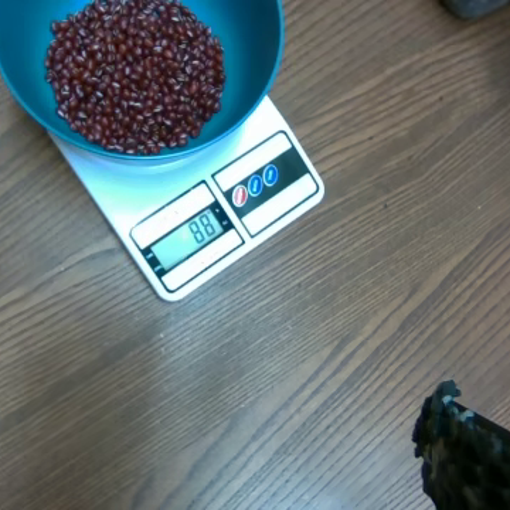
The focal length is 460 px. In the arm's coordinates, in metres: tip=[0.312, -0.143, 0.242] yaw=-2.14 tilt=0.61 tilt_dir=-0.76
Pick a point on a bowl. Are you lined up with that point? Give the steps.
Bowl: at (21, 71)
Spot straight below the gripper: (160, 348)
Gap right in the picture ~ -0.090 m
Gap up in the picture ~ 0.167 m
Picture right, in the arm's axes = (cos(yaw), sin(yaw)) = (cos(-2.14), sin(-2.14)) = (-0.539, -0.842)
Picture up, in the arm's axes = (-sin(yaw), cos(yaw)) = (0.842, -0.539)
Move = gap right * picture right + gap up * picture up = -0.090 * (-0.539, -0.842) + 0.167 * (0.842, -0.539) = (0.189, -0.014) m
Target = tip + move = (0.312, -0.143) + (0.189, -0.014) = (0.501, -0.157) m
Distance to move = sqrt(0.189**2 + (-0.014)**2) = 0.190 m
Lined up (within 0.02 m)? 0.190 >= 0.02, so no
